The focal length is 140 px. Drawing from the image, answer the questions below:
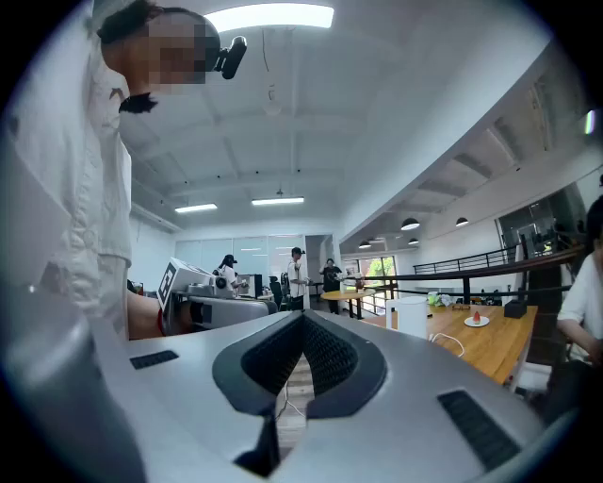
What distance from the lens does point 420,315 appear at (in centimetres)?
47.7

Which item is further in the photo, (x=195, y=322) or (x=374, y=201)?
(x=374, y=201)

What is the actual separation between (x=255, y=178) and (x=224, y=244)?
2218mm

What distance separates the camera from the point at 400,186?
1.717 meters

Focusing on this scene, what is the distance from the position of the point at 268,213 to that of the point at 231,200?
4.104 ft

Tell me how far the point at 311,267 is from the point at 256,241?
77.65 inches

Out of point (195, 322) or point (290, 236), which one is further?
point (290, 236)

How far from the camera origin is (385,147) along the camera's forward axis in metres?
1.901

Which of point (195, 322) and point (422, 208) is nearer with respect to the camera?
point (195, 322)

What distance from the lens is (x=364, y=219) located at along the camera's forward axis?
2876 millimetres

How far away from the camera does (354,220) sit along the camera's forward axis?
3.333m

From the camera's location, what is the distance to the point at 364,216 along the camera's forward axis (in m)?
2.875

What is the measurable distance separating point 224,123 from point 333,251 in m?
4.218

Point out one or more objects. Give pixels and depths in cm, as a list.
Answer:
- kettle [412, 315]: 50.0 cm

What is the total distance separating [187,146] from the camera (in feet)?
7.337

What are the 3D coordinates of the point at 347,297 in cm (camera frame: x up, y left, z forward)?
(-88.5, -70.7, 206.9)

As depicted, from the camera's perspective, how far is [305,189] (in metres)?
4.055

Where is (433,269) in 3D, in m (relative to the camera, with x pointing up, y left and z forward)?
(-1.511, -6.921, 5.809)
